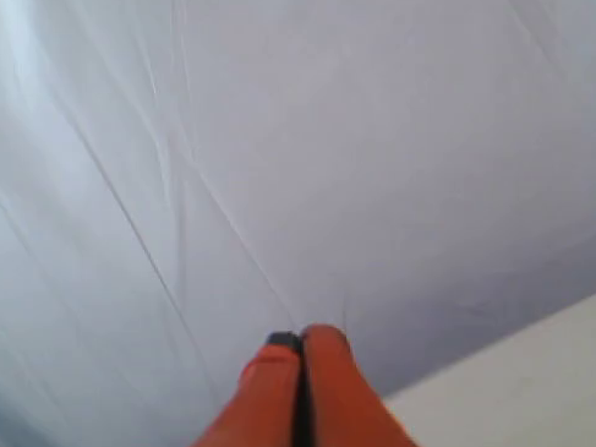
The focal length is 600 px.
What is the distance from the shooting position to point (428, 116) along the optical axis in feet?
2.40

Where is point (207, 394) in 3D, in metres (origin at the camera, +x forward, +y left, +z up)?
(0.889, 0.132, -0.250)

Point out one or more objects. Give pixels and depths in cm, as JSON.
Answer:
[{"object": "tabletop", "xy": [564, 401], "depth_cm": 53.3}]

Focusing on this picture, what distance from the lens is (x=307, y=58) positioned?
722 mm

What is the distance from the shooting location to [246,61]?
2.392 ft

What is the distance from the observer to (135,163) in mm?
786

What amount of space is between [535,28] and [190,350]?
24.20 inches

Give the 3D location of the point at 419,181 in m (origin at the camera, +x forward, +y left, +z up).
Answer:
(0.757, -0.153, 0.052)

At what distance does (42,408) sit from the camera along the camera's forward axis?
0.92 metres

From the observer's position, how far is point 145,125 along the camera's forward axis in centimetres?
76.7

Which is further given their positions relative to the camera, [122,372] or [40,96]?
[122,372]

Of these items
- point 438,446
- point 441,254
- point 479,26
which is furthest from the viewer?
point 441,254

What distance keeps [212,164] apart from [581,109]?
17.84 inches

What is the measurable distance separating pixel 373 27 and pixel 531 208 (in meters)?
0.29

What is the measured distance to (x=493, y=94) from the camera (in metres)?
0.71

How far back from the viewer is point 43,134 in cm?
78.0

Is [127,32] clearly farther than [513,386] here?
Yes

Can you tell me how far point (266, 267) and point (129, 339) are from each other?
23.4 cm
